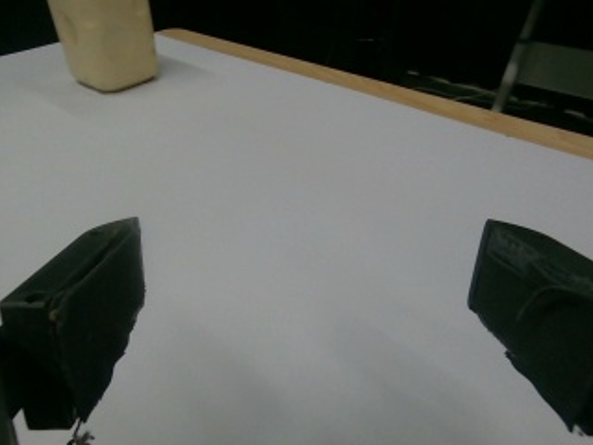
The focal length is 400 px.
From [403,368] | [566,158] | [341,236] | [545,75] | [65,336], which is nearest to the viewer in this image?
[65,336]

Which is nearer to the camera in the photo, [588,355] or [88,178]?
[588,355]

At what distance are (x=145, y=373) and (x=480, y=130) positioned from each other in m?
0.357

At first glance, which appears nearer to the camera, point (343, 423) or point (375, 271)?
point (343, 423)

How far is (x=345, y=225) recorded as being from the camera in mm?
273

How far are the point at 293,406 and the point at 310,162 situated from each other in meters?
0.205

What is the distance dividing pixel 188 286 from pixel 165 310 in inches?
0.76

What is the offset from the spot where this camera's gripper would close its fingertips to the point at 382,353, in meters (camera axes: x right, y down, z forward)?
(0.041, 0.057, 0.087)

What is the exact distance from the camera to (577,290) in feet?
0.231

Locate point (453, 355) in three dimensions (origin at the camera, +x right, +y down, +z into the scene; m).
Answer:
(0.076, 0.064, 0.201)

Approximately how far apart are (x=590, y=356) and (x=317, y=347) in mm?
142

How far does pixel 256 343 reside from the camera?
199 mm

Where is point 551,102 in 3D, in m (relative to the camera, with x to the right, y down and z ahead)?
(1.120, -0.529, 1.856)

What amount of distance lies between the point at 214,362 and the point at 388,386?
8.1 cm

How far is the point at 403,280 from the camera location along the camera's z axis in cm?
23.7

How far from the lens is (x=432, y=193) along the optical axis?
30.6 cm

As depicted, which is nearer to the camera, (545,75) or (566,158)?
(566,158)

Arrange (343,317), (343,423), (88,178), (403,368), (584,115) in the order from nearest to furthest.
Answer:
(343,423)
(403,368)
(343,317)
(88,178)
(584,115)

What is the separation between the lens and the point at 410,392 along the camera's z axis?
185 mm

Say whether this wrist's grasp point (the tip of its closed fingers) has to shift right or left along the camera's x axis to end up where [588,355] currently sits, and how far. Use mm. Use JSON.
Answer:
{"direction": "right", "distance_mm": 47}

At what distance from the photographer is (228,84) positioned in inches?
18.06

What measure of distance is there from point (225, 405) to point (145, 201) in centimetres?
16.5

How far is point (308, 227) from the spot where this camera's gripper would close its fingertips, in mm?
158

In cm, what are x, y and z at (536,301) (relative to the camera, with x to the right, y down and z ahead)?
(4.5, 1.5, 7.8)

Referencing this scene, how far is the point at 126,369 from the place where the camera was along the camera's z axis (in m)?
0.184

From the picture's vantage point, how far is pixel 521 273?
8.2 cm

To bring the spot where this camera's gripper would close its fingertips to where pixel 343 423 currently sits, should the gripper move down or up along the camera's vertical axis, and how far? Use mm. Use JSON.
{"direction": "down", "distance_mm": 79}
